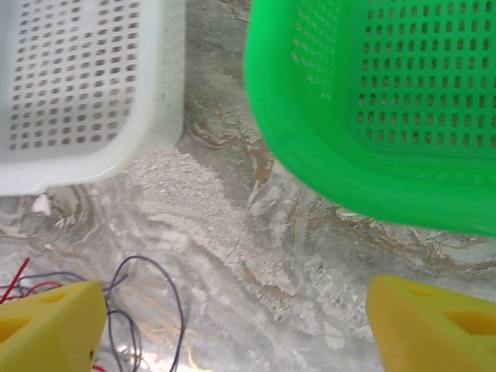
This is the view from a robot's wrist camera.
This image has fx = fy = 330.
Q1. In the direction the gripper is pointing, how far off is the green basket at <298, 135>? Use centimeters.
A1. 5.4 cm.

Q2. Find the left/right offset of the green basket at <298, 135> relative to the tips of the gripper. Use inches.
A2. Right by 1.0 in.

